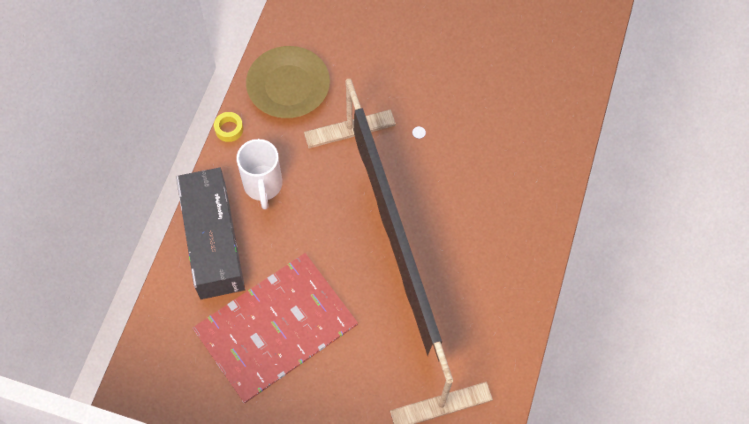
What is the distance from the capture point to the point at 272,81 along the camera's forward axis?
1802mm

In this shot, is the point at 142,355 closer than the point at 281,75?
Yes

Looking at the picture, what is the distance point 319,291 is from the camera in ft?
5.371

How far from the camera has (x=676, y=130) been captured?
263.3cm

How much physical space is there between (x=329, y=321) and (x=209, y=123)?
3.766ft

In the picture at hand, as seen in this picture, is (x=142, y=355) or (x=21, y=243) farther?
(x=21, y=243)

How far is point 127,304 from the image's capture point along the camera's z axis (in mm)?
2422

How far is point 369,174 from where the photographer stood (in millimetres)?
1600

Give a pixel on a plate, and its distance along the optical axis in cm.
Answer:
[287, 81], 180.3 cm

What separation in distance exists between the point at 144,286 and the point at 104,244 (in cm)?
66.5

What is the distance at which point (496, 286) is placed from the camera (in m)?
1.654

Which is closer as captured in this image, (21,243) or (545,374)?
(21,243)

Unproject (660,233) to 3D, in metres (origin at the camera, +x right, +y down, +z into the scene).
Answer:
(0.721, 0.055, 2.513)

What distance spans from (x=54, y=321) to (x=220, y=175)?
69.0cm

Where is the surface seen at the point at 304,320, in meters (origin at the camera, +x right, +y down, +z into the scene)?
(-0.114, 0.176, 1.617)

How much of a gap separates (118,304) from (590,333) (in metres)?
1.146

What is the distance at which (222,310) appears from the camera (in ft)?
5.321

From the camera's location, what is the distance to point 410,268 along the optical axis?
1.480 m
